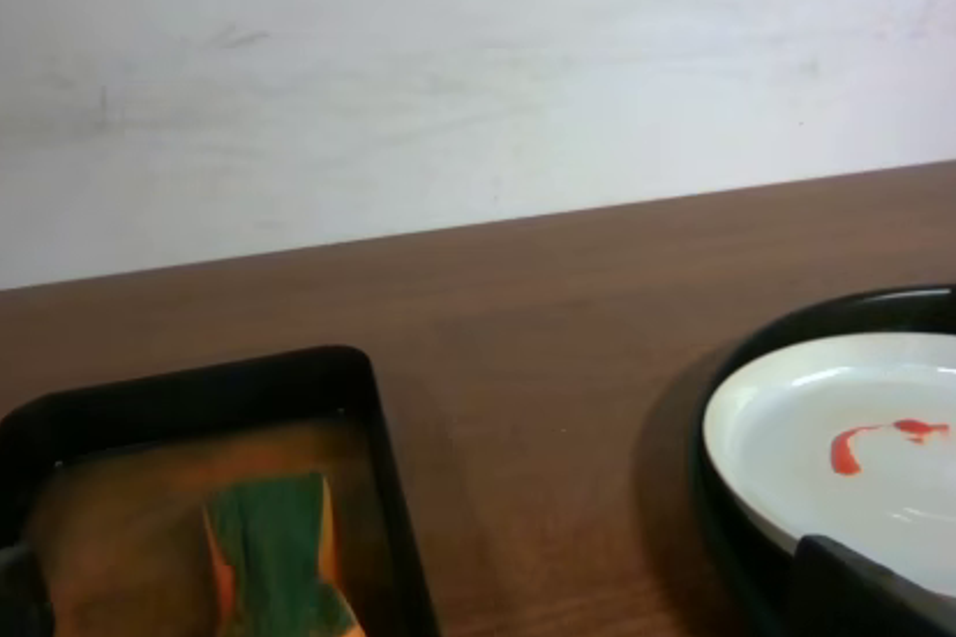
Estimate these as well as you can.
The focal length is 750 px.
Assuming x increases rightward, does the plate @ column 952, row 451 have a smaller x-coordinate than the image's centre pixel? no
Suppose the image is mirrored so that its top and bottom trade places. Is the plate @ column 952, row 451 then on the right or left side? right
